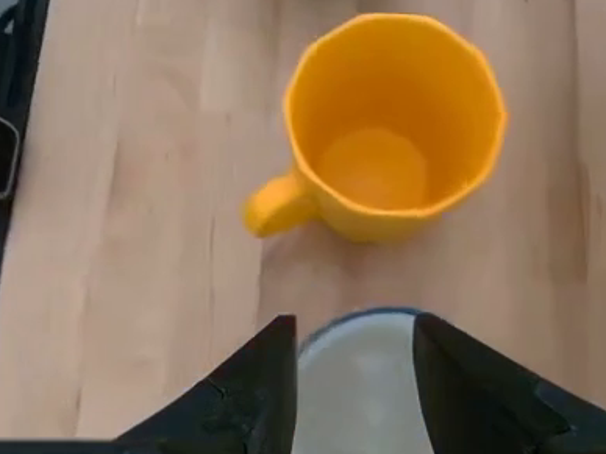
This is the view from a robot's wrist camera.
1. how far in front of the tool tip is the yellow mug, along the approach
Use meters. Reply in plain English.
0.198 m along the approach axis.
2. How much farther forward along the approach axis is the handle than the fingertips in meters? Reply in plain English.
0.112 m from the fingertips.
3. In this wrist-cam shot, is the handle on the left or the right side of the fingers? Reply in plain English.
I'm going with left.
